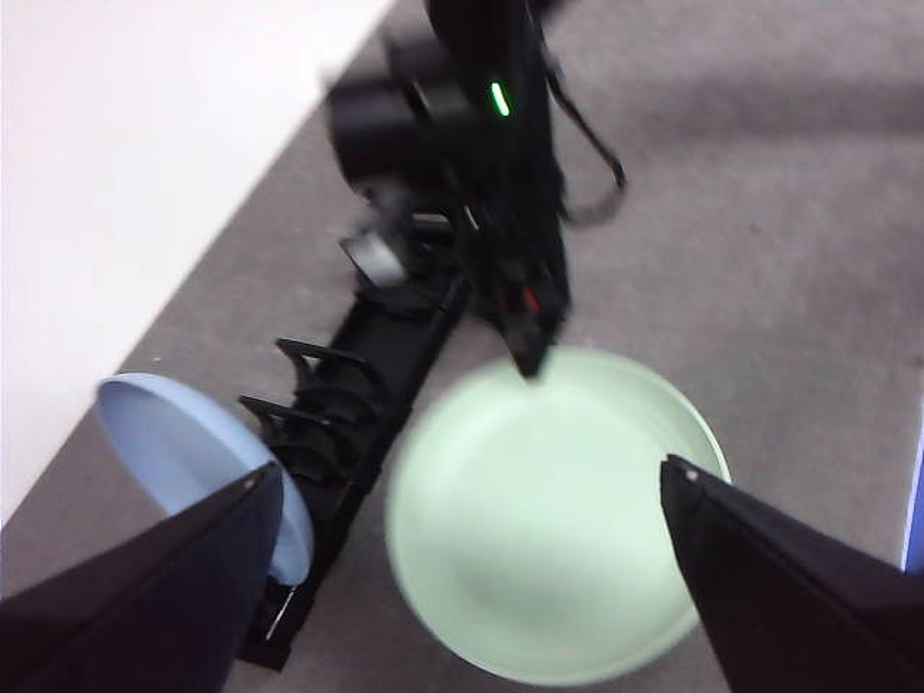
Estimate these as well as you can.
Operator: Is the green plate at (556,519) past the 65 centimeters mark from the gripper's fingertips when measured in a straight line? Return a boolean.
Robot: false
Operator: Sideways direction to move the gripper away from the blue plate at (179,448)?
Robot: right
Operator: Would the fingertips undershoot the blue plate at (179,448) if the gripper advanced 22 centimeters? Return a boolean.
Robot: true
